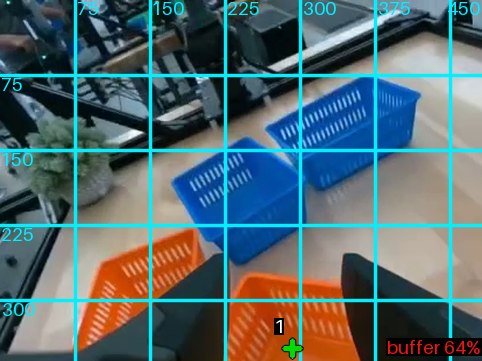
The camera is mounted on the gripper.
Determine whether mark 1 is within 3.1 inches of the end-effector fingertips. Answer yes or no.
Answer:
no
